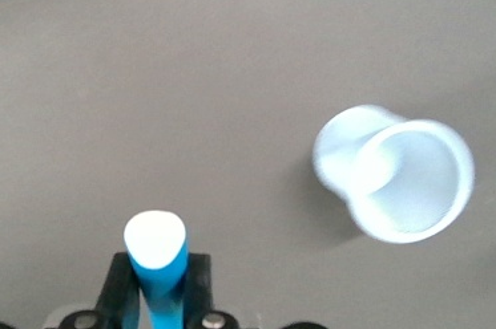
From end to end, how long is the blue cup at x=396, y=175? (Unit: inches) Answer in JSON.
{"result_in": 5.1}
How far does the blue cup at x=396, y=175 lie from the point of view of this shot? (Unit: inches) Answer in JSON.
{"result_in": 18.0}
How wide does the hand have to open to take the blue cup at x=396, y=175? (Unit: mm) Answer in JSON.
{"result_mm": 92}
